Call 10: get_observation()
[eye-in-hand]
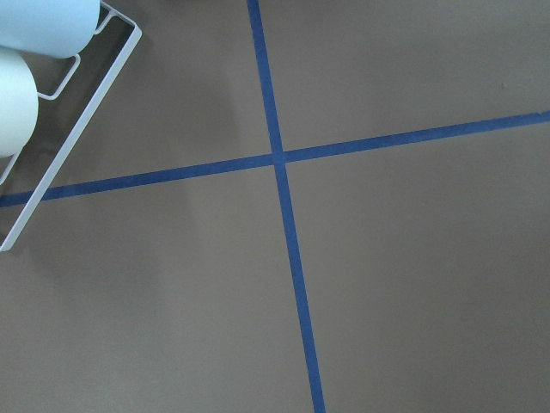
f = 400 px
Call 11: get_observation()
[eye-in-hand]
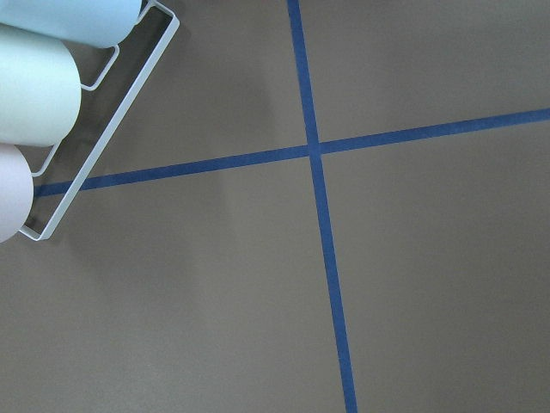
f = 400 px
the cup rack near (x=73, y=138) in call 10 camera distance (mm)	343
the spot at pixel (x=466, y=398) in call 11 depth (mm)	347
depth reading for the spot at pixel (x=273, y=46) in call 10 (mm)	349
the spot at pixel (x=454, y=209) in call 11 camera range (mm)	342
